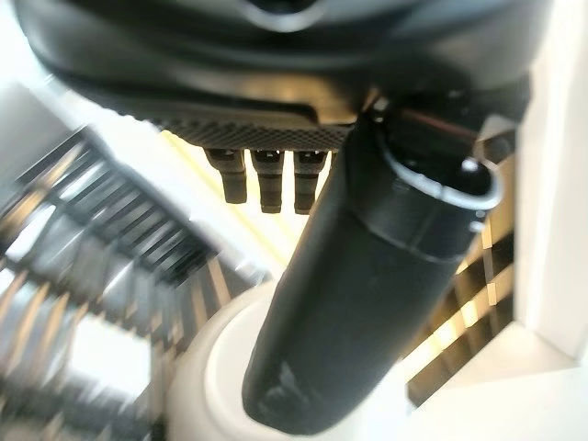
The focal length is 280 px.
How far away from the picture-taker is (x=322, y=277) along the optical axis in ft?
0.22

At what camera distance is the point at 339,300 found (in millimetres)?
65

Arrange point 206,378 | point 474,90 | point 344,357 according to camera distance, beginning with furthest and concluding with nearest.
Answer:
point 206,378, point 344,357, point 474,90

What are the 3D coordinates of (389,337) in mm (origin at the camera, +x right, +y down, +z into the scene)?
(20, 26, 68)

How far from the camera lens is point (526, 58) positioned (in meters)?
0.05

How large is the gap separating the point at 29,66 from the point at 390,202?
35.6cm

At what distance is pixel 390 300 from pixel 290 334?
3.0 cm

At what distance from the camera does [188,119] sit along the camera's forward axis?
0.06 meters

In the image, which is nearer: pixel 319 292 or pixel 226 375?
pixel 319 292

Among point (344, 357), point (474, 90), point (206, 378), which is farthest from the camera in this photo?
point (206, 378)

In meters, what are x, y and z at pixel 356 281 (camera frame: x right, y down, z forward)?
(0.011, 0.011, 0.061)

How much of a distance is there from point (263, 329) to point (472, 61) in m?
0.09

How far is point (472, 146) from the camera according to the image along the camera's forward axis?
0.06 meters

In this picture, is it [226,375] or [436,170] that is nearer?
[436,170]

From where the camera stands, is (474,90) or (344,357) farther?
(344,357)

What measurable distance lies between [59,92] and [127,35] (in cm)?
32.4

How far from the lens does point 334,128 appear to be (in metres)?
0.07

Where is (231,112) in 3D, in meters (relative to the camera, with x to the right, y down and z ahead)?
(-0.016, -0.025, 0.059)

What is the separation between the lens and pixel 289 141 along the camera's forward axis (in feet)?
0.24

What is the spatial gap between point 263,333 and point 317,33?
82 mm

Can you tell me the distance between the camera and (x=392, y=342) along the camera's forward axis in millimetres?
70

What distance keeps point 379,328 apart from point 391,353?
0.01 m

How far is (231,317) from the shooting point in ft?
0.93
